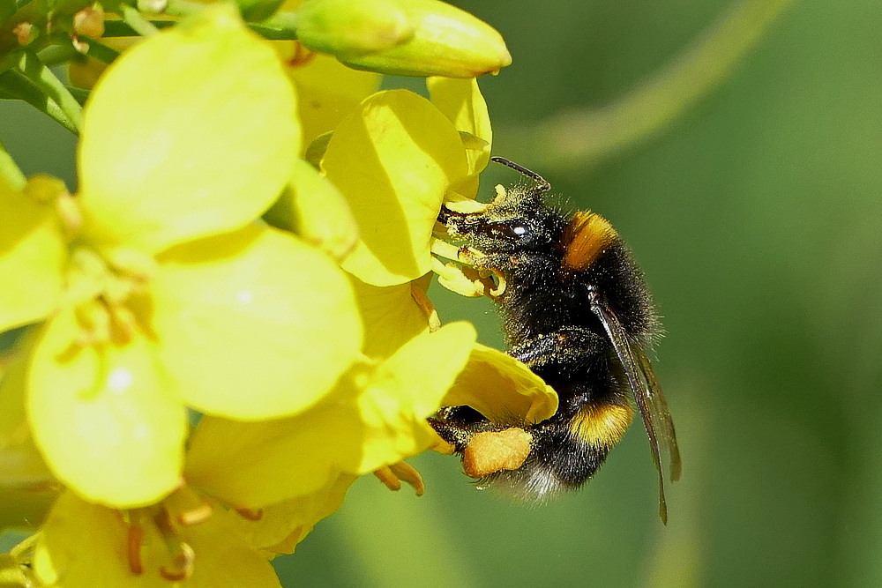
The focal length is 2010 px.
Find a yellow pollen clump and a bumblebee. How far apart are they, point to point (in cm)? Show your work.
Yellow pollen clump: pixel (496, 451), depth ≈ 9.2 cm
Bumblebee: pixel (564, 339), depth ≈ 9.4 cm
Gap across the image ≈ 0.6 cm
Depth gap = 9.4 - 9.2 = 0.2 cm
Straight-line distance = √(gap across the image² + depth gap²) = √(0.6² + 0.2²) = 0.6 cm
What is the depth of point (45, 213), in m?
0.070
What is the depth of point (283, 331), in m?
0.070
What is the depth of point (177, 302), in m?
0.071
